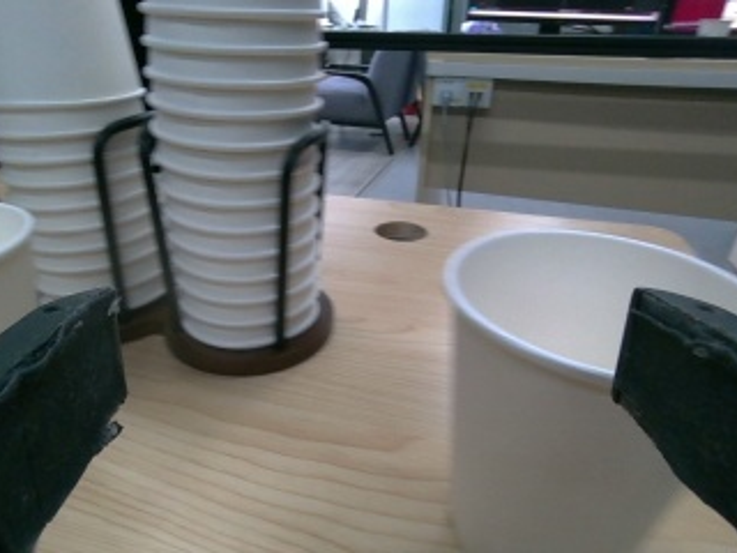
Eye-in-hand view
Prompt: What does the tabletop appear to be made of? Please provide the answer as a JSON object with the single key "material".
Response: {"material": "wood"}

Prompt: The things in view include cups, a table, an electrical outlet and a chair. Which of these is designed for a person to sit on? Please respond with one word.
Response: Chair

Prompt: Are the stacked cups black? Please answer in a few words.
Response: No, they are white.

Prompt: What is the distance between the camera and the beige cabinet near (622, 137)?
Response: around 1.501 metres

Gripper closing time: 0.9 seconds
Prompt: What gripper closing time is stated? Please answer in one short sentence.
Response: The stated gripper closing time is 0.9 seconds.

